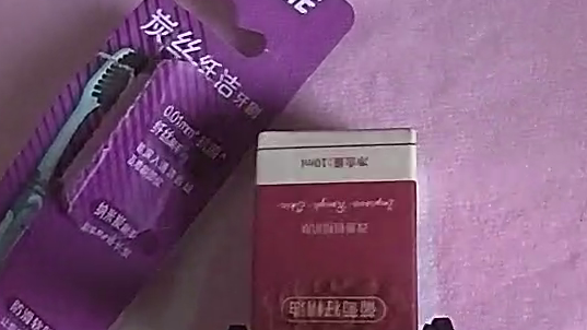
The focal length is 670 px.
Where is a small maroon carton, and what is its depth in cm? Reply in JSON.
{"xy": [331, 314], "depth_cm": 11.2}
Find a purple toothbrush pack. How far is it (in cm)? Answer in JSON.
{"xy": [143, 136], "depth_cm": 14.2}
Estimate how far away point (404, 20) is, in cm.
15.7
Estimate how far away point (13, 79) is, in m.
0.178
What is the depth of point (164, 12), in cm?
14.6
